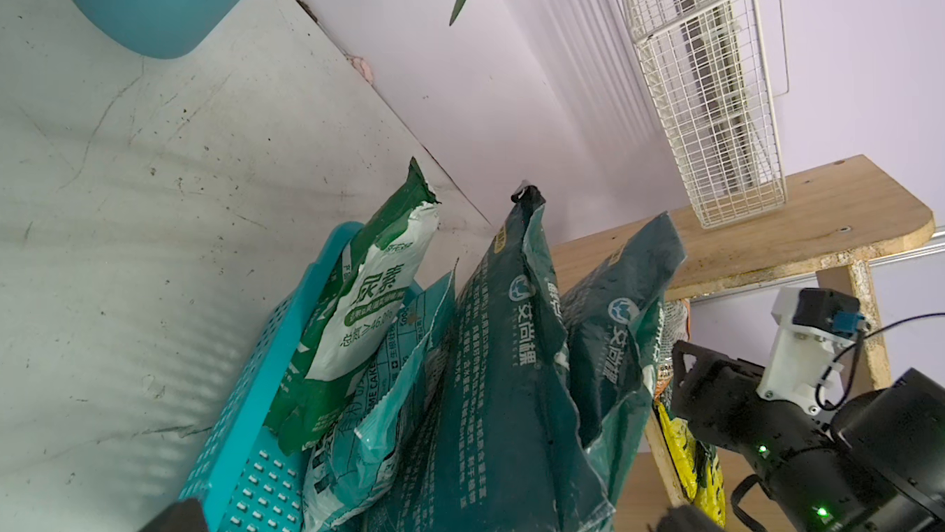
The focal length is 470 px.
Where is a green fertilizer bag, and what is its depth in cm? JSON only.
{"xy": [368, 282], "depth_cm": 28.0}
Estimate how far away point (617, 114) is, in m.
0.626
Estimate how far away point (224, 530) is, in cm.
32.3
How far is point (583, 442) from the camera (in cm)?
21.8
